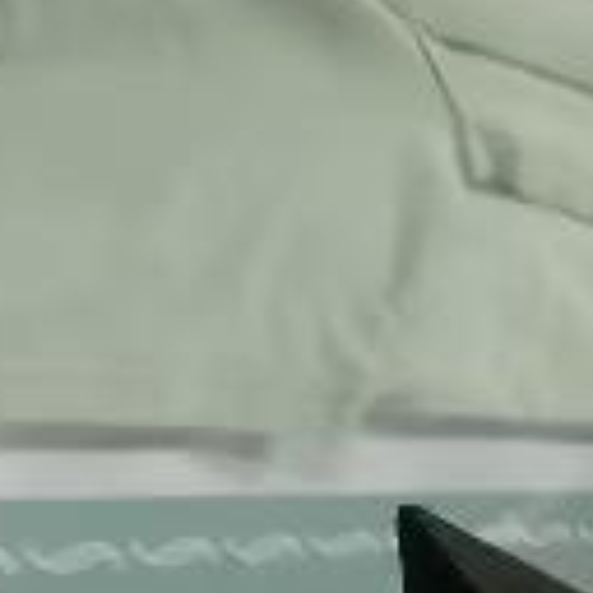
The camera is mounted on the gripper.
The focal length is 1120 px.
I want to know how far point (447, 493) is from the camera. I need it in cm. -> 40.9cm
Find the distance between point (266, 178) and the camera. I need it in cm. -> 34.7cm
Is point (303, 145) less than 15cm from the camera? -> no
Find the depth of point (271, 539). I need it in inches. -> 14.2in
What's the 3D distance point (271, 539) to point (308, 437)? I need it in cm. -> 3.6cm
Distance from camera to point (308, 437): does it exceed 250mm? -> yes
